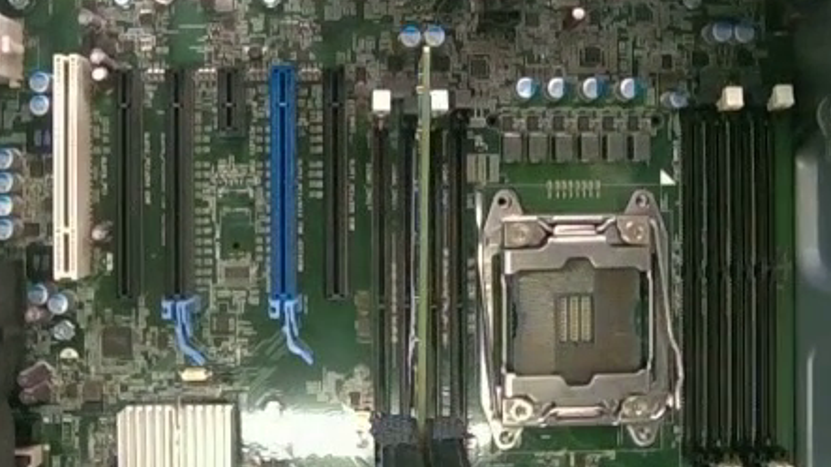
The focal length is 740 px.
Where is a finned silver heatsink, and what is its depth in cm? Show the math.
Location: (177, 456)
Edges: (119, 462), (239, 459)
Apparent size = √((239 - 119)² + (462 - 459)²) = 120 px
Real size ≈ 4.6 cm
Depth = focal length · real size / apparent size = 740 · 4.6 / 120 = 28.4 cm
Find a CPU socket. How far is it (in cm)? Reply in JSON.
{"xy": [576, 317], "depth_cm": 29.5}
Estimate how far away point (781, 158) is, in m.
0.299
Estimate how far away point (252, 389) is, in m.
0.294
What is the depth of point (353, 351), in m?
0.295
